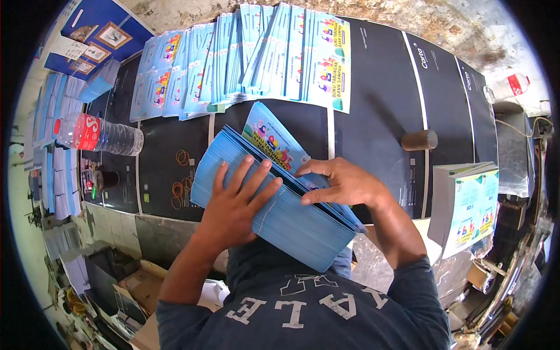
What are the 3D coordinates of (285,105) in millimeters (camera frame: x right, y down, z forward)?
(3, -163, 392)

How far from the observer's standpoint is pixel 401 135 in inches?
14.91

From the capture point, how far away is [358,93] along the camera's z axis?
14.87 inches

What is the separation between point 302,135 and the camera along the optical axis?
39.9cm

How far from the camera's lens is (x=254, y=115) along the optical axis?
0.334 m

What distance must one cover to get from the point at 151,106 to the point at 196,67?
0.540 feet

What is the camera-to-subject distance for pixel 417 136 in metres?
0.309

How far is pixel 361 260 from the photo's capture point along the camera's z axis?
119.0 centimetres

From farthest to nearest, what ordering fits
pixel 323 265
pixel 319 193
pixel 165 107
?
pixel 165 107 > pixel 323 265 > pixel 319 193

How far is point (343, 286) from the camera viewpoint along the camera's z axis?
0.879 feet

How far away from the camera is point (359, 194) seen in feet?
0.873

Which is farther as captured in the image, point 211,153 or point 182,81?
point 182,81

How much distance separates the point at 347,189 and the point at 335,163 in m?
0.046

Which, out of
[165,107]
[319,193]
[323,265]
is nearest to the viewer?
[319,193]

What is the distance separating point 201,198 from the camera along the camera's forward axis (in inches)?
12.36

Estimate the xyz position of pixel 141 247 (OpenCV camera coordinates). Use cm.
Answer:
(-151.0, 75.0, 133.9)

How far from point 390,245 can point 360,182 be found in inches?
5.95

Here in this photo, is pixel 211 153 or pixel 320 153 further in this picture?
pixel 320 153

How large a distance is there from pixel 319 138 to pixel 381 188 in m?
0.185

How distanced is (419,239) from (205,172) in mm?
435

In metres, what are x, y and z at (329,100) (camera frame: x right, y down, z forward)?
(0.099, -0.170, 0.368)

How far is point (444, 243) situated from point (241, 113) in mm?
630
